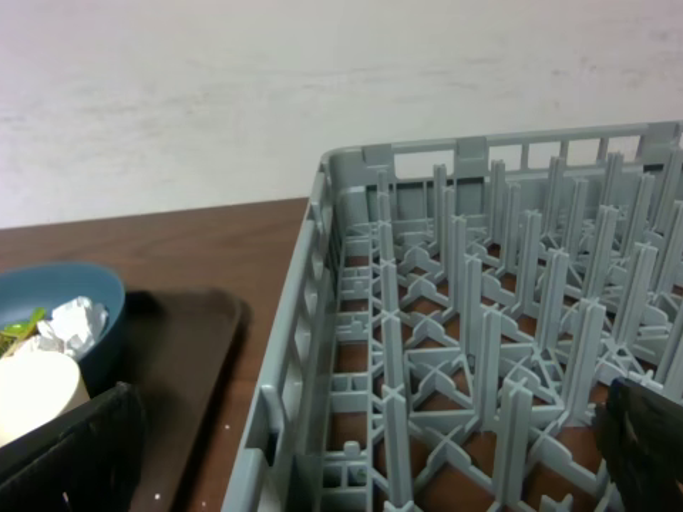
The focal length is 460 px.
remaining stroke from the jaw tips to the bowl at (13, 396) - 11.2 cm
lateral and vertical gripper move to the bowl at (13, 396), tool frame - left by 18.3 cm, then down by 9.5 cm
